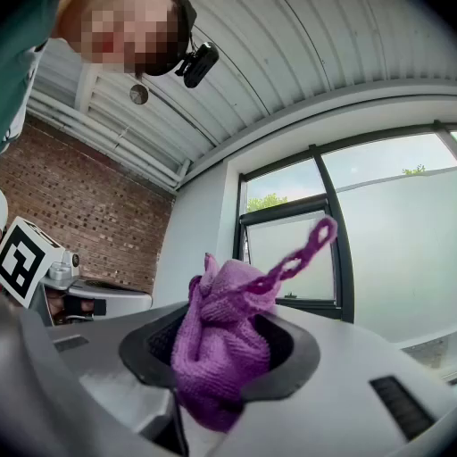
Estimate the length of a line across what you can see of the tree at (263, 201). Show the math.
Actual span ≈ 40.6 cm
Opposite edges: (247, 206), (281, 197)
Span in pixels = √((281 - 247)² + (206 - 197)²) = 35 px
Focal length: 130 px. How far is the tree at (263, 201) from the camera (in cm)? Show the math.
Distance = focal length · actual span / span in pixels = 130 · 40.6 / 35 = 150.8 cm
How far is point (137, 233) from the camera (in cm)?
166.9
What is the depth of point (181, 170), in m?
1.876
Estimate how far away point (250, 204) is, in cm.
161.1
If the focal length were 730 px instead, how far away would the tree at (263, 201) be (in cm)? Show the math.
Distance = focal length · actual span / span in pixels = 730 · 40.6 / 35 = 846.8 cm
